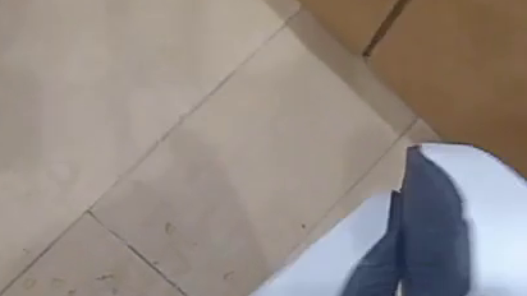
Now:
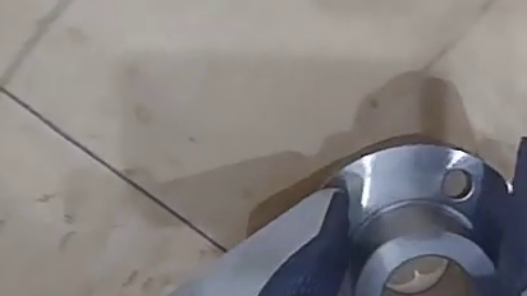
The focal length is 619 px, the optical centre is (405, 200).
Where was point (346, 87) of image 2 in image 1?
[287, 214]
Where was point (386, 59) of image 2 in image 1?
[310, 199]
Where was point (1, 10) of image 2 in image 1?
[99, 169]
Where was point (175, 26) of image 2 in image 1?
[194, 179]
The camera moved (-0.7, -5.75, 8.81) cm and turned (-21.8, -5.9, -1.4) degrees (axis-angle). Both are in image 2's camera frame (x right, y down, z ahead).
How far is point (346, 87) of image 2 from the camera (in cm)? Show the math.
Same point in image 1: (287, 214)
Lens distortion: small
Corrected for the turn = (287, 214) rotated by (21.8, 5.9, 1.4) degrees = (350, -32)
Shift in y = -32 − 87 = -119 px
Pixels from centre = -32 − 200 = -232 px
Depth = (focal length × move down − pixels from centre × move ahead) ÷ shift = (619 × (-5.75) − (-232) × 8.81) ÷ (-119) = (-3559.25 − (-2043.92)) ÷ (-119) = -1515.33 ÷ (-119) = 12.7 cm
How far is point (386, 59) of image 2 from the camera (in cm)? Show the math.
Same point in image 1: (310, 199)
Lens distortion: small
Corrected for the turn = (310, 199) rotated by (21.8, 5.9, 1.4) degrees = (373, -49)
Shift in y = -49 − 59 = -108 px
Pixels from centre = -49 − 200 = -249 px
Depth = (focal length × move down − pixels from centre × move ahead) ÷ shift = (619 × (-5.75) − (-249) × 8.81) ÷ (-108) = (-3559.25 − (-2193.69)) ÷ (-108) = -1365.56 ÷ (-108) = 12.6 cm
